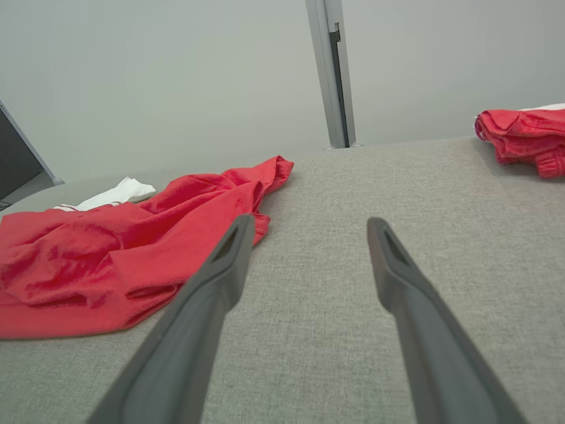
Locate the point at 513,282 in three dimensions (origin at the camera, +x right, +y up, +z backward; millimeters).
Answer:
(148, -46, -167)

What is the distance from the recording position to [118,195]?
1.412 feet

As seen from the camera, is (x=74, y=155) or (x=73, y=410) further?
(x=74, y=155)

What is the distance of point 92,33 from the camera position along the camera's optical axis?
71.6cm

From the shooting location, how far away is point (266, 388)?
163 millimetres

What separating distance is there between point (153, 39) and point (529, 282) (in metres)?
0.818

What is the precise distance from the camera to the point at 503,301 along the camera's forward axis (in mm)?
160

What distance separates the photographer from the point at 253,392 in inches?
6.40

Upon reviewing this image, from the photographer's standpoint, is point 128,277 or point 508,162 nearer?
point 128,277

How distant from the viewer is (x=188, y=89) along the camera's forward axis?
2.408ft

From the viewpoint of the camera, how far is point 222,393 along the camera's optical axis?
0.168 meters

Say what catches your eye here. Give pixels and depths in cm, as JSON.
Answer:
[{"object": "garment", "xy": [103, 252], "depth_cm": 27.2}]

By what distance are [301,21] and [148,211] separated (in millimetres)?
505

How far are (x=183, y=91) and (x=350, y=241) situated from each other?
673 millimetres

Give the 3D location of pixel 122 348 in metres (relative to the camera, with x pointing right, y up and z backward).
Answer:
(-0.111, -0.095, -0.211)

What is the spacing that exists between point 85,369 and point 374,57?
0.647 meters

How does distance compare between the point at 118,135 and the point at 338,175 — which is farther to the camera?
the point at 118,135

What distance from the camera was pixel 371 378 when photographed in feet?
0.491
